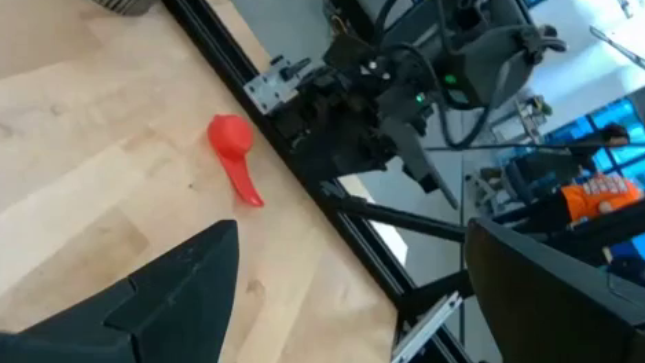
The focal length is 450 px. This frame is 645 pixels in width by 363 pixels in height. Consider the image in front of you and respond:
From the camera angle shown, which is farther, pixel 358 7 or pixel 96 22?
pixel 358 7

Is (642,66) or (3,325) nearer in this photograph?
(3,325)

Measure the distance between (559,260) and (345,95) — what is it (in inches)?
14.97

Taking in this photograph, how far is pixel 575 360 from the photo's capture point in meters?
0.07

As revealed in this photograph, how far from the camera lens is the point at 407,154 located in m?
0.38

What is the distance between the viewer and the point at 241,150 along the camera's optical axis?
22.18 inches

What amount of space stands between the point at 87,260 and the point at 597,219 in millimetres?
619

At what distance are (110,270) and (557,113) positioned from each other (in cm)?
538.5

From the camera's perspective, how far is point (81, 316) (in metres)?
0.06

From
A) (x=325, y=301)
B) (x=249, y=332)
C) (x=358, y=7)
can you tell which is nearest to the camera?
(x=249, y=332)

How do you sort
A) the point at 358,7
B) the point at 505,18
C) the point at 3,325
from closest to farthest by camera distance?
the point at 3,325 → the point at 505,18 → the point at 358,7

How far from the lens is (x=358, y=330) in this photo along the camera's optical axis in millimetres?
634

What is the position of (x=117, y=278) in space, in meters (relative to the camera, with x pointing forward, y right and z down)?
(0.378, -0.174, 0.082)

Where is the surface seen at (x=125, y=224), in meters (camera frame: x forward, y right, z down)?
(0.407, -0.180, 0.040)

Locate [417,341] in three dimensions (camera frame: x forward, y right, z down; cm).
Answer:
(68.3, 14.3, 24.2)

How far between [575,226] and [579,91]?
4.94 meters

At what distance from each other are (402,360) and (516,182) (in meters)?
4.25

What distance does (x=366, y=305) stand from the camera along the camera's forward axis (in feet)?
2.23

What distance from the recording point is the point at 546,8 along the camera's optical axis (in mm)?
4741

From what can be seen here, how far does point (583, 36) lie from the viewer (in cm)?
466.2

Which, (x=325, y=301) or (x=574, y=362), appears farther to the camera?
(x=325, y=301)

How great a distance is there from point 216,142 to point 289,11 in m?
2.72

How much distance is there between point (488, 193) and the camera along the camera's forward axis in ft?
14.95
